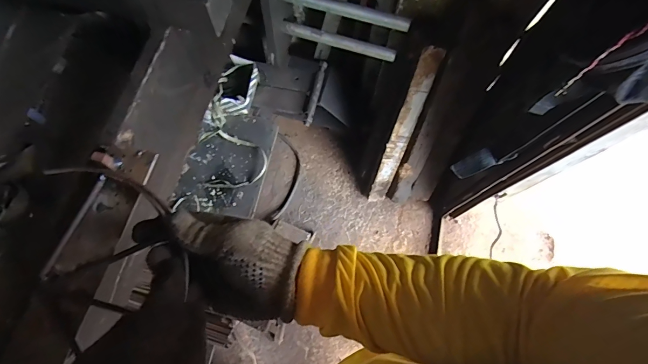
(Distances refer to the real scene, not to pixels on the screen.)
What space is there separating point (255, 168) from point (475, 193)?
1.994ft

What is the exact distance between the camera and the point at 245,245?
11.91 inches

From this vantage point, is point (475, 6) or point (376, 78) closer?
point (475, 6)

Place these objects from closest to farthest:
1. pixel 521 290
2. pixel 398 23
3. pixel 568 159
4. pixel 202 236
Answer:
1. pixel 521 290
2. pixel 202 236
3. pixel 398 23
4. pixel 568 159

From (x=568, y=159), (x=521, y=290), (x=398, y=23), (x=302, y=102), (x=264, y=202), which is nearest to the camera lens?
(x=521, y=290)

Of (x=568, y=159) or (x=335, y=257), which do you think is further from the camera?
(x=568, y=159)

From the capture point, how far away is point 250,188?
93.6 cm

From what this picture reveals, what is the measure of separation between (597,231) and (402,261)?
3.923 ft

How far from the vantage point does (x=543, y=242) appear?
136.7 cm

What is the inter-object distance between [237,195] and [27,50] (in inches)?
19.87

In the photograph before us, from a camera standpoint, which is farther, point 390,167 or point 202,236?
point 390,167

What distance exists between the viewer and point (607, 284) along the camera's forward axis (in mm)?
247

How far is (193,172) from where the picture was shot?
0.946 m

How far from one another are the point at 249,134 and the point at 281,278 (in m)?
0.725

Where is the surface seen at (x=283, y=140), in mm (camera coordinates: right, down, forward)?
(-155, -160, 1417)

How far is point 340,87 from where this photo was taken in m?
1.294

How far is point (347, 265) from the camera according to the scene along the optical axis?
1.024ft

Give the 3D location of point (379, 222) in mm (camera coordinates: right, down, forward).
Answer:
(202, 147, 1326)

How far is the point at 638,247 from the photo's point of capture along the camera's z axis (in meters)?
1.096

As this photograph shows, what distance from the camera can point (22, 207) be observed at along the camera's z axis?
4.138ft

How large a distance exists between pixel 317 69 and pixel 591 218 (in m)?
0.997

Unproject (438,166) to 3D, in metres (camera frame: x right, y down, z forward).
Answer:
(0.364, -0.049, 1.165)

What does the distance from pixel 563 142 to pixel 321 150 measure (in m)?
0.867
